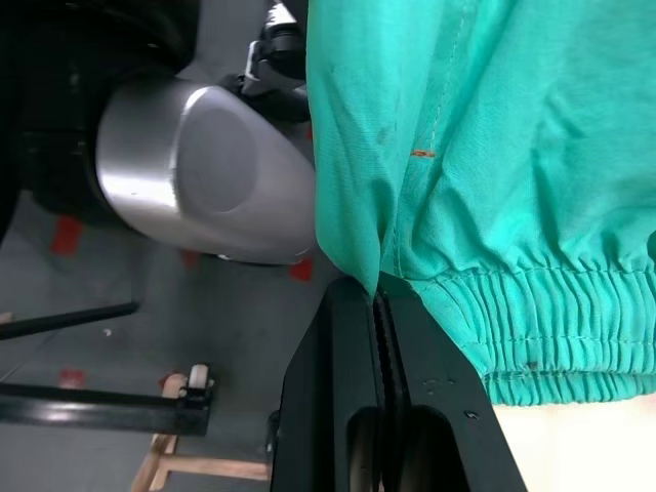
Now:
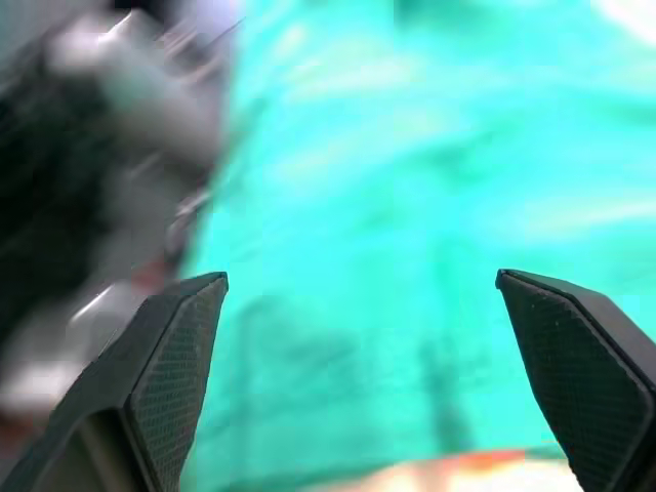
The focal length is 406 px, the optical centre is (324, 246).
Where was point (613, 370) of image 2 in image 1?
on the gripper
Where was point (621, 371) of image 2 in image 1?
on the gripper
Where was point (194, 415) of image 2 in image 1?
on the gripper
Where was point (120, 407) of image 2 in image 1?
on the gripper
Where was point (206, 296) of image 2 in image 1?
on the gripper
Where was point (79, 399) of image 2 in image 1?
on the gripper
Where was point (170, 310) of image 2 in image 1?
on the gripper
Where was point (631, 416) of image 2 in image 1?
on the gripper
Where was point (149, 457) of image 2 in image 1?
on the gripper
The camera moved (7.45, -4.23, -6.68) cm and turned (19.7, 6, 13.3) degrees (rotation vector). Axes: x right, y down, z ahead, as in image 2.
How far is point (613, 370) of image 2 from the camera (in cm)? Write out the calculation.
Match in image 1: it moves with the camera, so can't triangulate
Estimated depth ≈ 6.3 cm
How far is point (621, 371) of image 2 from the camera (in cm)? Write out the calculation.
Match in image 1: it moves with the camera, so can't triangulate
Estimated depth ≈ 6.1 cm
